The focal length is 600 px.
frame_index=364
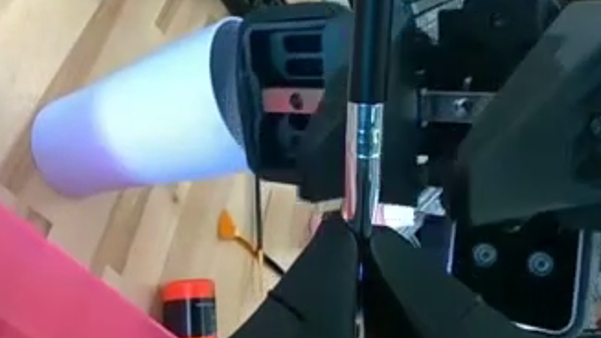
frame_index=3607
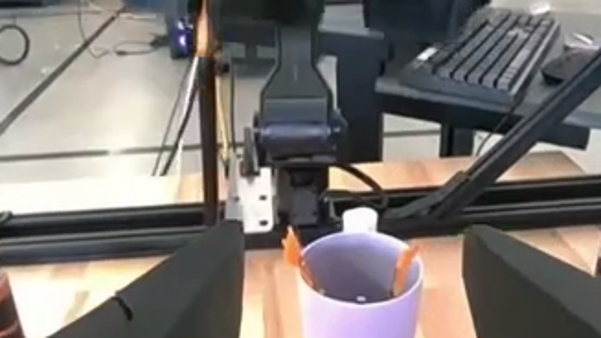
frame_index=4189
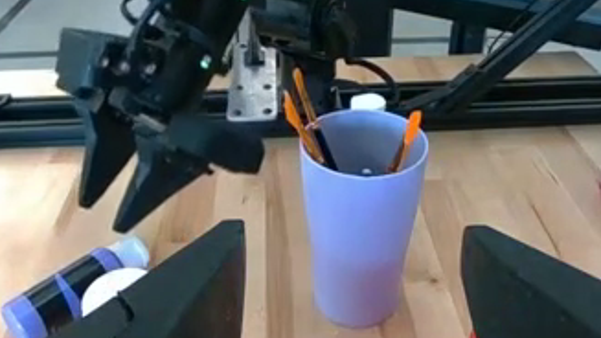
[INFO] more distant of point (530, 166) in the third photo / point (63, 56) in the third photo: point (530, 166) in the third photo
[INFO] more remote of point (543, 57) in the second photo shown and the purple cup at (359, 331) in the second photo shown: point (543, 57) in the second photo shown
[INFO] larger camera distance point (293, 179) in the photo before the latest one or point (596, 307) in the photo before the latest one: point (293, 179) in the photo before the latest one
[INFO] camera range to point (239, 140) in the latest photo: 0.395 m
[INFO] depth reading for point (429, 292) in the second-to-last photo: 0.539 m
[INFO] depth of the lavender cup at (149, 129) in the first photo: 0.292 m
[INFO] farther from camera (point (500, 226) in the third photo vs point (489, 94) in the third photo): point (489, 94) in the third photo
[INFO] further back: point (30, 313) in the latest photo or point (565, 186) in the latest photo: point (565, 186) in the latest photo
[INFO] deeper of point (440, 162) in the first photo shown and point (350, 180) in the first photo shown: point (440, 162) in the first photo shown
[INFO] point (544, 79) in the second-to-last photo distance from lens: 0.810 m
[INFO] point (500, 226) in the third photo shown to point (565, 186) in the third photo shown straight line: 0.089 m
